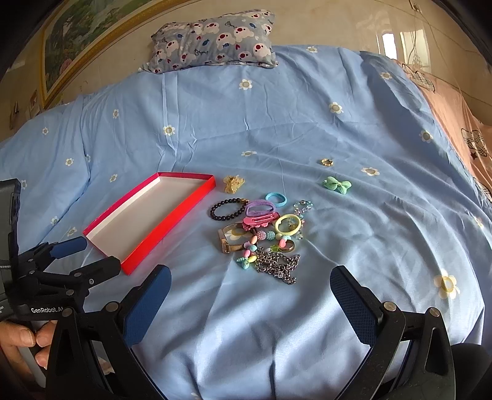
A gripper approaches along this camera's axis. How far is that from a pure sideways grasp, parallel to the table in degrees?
33
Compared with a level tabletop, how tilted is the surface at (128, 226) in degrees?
2
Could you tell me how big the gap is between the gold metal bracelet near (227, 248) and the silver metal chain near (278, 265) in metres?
0.021
